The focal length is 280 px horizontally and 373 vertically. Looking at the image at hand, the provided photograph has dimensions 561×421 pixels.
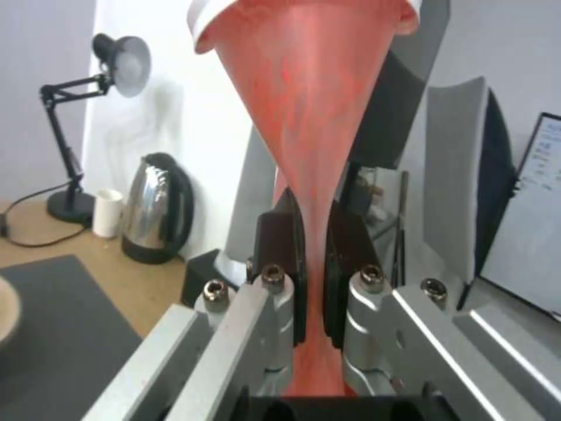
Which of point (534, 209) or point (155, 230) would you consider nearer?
point (155, 230)

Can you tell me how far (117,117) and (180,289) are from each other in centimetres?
60.5

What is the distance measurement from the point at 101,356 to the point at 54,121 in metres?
0.660

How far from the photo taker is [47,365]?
1.613ft

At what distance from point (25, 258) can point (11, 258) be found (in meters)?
0.025

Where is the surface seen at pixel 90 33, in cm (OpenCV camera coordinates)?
(-77.3, -52.6, 111.2)

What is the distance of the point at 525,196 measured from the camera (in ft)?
5.883

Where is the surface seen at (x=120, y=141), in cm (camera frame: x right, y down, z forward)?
(-61.3, -19.2, 104.6)

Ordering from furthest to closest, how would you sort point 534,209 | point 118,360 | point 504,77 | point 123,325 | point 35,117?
point 504,77
point 534,209
point 35,117
point 123,325
point 118,360

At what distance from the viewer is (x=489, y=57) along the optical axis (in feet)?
6.983

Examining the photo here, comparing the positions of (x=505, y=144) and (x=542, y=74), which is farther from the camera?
(x=542, y=74)

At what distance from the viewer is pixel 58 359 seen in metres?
0.507

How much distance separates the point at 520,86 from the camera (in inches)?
80.02

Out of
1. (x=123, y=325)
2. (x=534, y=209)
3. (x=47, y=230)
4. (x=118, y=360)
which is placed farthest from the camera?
(x=534, y=209)

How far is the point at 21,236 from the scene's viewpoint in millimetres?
740

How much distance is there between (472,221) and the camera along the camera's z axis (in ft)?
4.043

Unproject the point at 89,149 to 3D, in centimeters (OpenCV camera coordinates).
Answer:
(-81.8, -19.0, 116.9)

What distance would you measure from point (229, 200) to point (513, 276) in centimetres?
202.7

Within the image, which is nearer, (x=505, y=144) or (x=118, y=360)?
(x=118, y=360)

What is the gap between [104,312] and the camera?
0.630 meters

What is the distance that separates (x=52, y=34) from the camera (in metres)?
1.041

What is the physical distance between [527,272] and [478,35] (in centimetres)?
134.7

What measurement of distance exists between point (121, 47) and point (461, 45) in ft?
7.996
